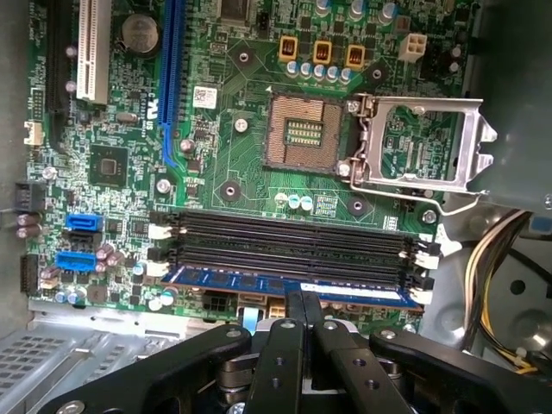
To grasp the open processor socket at [302, 129], what opening width is needed?
[a] 8 cm [b] 4 cm
-> [b] 4 cm
I need the actual distance from the open processor socket at [302, 129] to the ram at [224, 280], not the on-screen one.
[a] 10 cm [b] 20 cm [c] 41 cm
-> [a] 10 cm
